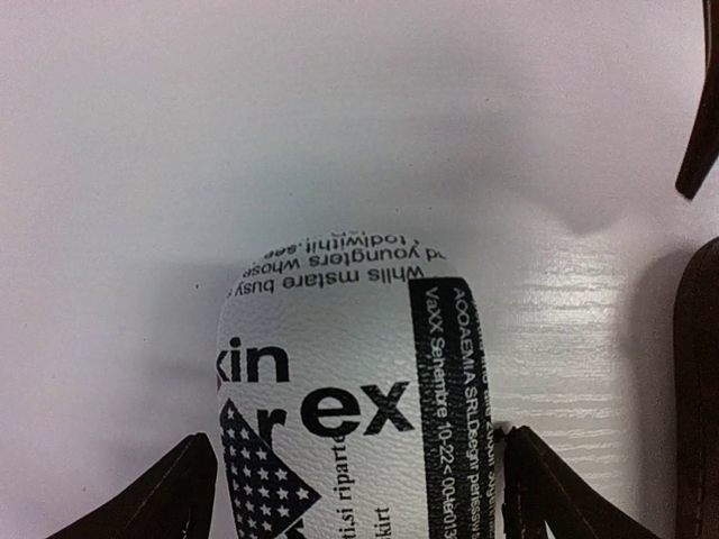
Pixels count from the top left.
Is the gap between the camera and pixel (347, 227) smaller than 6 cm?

No.

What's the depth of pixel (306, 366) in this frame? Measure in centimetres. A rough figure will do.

Maybe 7 cm.

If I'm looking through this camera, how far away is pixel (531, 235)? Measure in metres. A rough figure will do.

0.10 m or so.

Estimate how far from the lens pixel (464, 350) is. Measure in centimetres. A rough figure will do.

About 7 cm from the camera.

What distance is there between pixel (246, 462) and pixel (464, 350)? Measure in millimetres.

That's roughly 51 mm.

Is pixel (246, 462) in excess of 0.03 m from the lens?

Yes.

